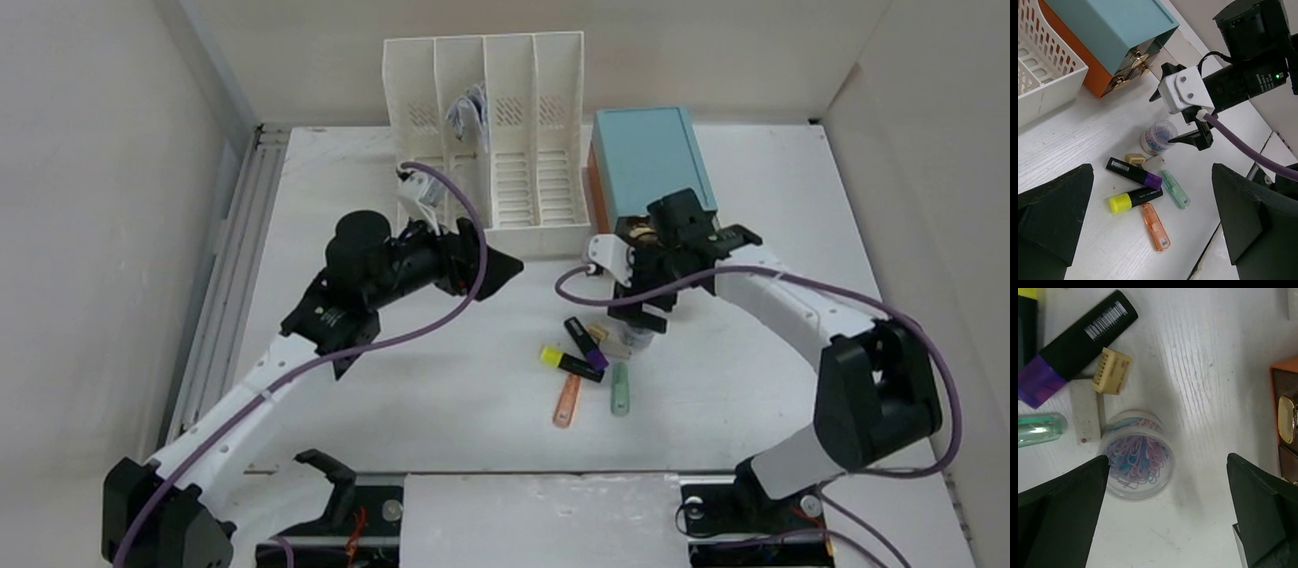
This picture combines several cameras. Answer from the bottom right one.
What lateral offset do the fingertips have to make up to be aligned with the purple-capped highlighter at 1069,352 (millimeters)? left 70 mm
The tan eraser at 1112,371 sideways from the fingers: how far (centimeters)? left 4 cm
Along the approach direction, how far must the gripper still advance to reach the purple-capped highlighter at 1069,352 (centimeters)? approximately 7 cm
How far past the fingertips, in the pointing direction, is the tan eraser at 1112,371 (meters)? approximately 0.06 m
